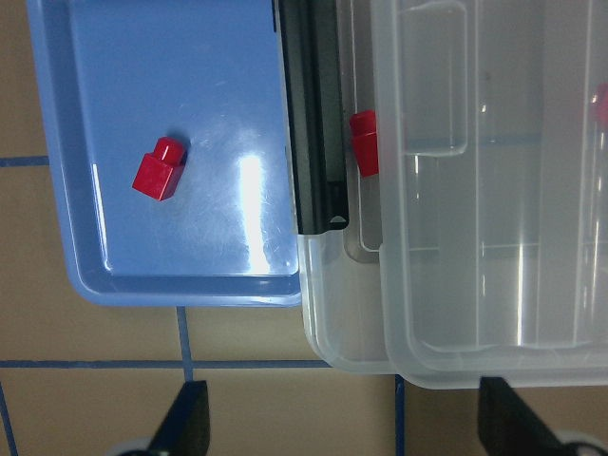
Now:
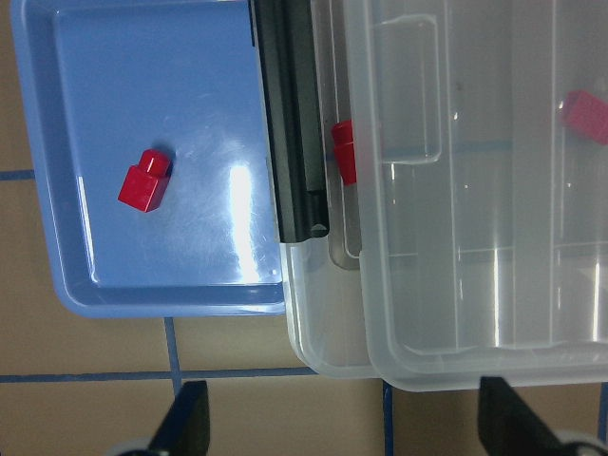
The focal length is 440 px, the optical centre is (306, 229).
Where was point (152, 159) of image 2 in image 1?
[167, 147]
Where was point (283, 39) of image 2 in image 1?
[306, 24]
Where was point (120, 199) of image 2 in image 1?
[134, 186]
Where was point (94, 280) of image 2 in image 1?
[107, 268]
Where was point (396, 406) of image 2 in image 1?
[410, 402]
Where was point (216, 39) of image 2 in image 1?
[233, 25]
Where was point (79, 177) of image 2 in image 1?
[93, 164]
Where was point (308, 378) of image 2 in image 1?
[321, 371]
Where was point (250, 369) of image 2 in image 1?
[261, 360]
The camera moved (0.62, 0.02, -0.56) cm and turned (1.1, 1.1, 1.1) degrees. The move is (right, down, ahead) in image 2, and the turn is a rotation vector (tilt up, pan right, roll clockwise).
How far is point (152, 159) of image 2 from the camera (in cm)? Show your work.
Same point in image 1: (167, 147)
Lens distortion: small
Without the rotation = (167, 147) rotated by (-1.1, -1.1, -1.1) degrees = (157, 158)
Parallax in x = 157 - 152 = 5 px, too small to triangulate
Depth by eye ~ 42.6 cm
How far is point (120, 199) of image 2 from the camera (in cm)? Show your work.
Same point in image 1: (134, 186)
Lens distortion: small
Without the rotation = (134, 186) rotated by (-1.1, -1.1, -1.1) degrees = (124, 198)
Parallax in x = 124 - 120 = 4 px, too small to triangulate
Depth by eye ~ 42.6 cm
